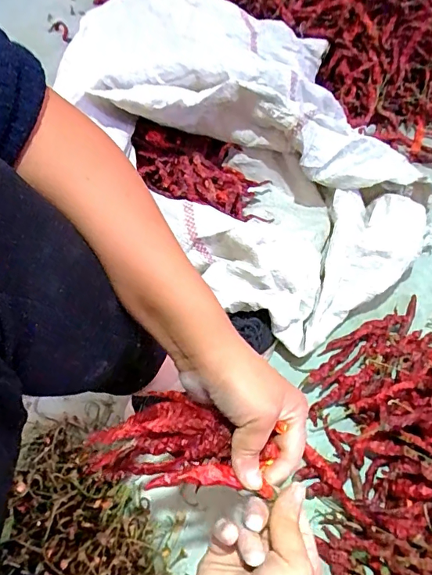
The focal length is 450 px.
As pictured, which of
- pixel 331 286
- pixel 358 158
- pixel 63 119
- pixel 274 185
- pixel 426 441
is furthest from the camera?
pixel 274 185

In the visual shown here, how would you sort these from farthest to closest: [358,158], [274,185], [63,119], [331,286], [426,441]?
[274,185] > [358,158] > [331,286] > [426,441] > [63,119]

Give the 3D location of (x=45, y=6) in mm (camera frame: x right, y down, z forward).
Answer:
(-490, -807, 1285)

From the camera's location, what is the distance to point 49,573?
1.383ft

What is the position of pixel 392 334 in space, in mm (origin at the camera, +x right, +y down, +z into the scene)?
(233, 63, 593)

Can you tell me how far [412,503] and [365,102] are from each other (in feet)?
2.418

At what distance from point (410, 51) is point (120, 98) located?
60.8 centimetres

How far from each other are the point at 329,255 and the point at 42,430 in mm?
420

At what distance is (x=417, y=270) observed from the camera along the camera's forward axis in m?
0.670

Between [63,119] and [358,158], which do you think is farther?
[358,158]

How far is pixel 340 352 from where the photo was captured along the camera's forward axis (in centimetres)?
57.6

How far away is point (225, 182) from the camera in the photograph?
69.6cm

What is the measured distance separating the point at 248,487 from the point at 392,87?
820mm

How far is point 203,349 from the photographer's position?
287mm

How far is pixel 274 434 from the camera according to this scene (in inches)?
11.95

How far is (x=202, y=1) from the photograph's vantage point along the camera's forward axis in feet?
2.522

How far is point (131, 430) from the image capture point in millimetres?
314

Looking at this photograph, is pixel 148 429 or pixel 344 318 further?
pixel 344 318

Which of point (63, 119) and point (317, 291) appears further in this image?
point (317, 291)

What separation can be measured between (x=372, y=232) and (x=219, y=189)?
0.238m

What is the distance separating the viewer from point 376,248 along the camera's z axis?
585 millimetres

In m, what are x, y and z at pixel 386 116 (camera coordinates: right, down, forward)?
(0.334, -0.336, 0.880)

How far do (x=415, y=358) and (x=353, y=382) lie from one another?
3.39 inches
